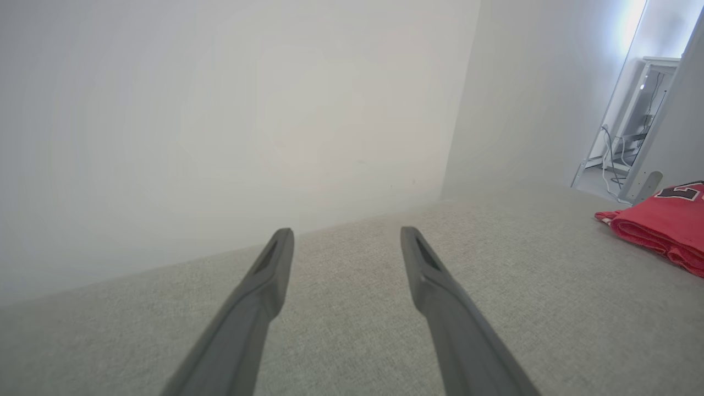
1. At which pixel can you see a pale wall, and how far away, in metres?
(x=219, y=110), 0.39 meters
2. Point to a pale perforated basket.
not in frame
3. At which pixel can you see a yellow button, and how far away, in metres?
not in frame
